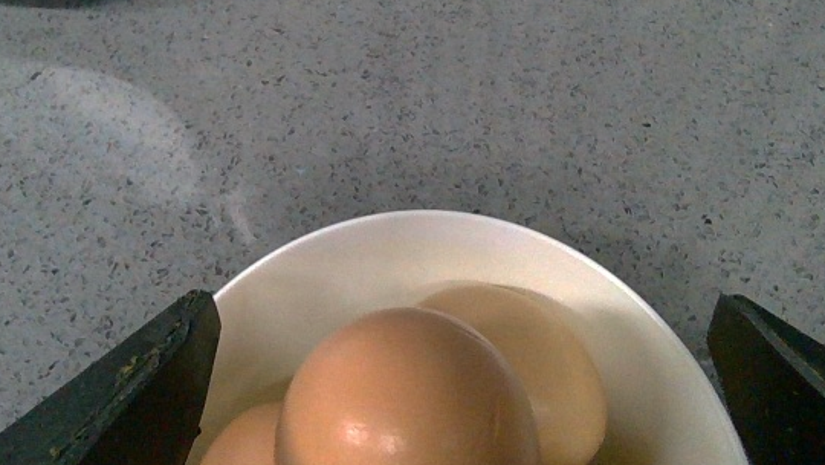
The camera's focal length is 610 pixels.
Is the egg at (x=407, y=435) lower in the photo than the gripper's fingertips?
Yes.
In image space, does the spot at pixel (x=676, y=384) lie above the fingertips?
No.
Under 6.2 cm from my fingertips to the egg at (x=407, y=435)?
Yes.
